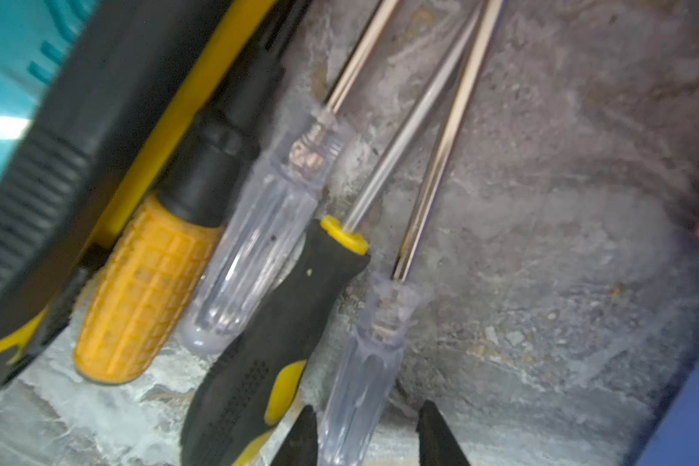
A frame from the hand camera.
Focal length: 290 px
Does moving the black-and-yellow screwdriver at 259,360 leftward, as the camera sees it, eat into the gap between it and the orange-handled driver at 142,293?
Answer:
yes
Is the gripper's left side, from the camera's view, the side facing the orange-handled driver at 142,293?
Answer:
yes
